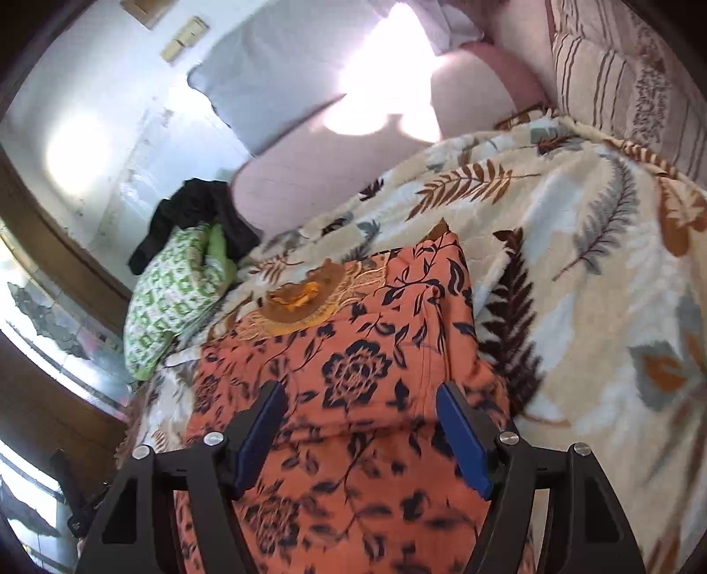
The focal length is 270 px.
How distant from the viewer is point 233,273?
581 millimetres

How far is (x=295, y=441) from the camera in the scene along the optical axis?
0.25 meters

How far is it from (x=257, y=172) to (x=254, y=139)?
10.9cm

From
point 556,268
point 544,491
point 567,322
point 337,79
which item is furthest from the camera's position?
point 337,79

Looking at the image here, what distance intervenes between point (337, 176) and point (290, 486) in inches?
19.65

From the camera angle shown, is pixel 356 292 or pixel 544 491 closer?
pixel 544 491

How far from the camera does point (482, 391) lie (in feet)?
0.59

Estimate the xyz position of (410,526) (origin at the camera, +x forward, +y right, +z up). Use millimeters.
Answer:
(148, 38, -155)

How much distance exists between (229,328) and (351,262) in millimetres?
282

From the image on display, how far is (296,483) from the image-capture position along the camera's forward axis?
0.22 meters

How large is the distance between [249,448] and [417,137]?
506mm

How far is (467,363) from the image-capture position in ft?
0.64

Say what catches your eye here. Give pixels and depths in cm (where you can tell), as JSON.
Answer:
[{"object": "black cloth", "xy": [194, 212], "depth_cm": 56.7}, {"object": "green-and-white checked pillow", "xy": [176, 291], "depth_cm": 51.2}, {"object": "leaf-patterned blanket", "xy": [587, 282], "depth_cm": 17.9}, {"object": "striped cushion", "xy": [619, 74]}]

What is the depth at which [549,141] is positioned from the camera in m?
0.29

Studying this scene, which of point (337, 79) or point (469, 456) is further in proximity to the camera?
point (337, 79)

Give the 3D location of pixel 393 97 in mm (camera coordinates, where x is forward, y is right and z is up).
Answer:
(388, 66, 399)

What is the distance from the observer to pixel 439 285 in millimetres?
249

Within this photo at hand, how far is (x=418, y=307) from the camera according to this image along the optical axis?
255mm
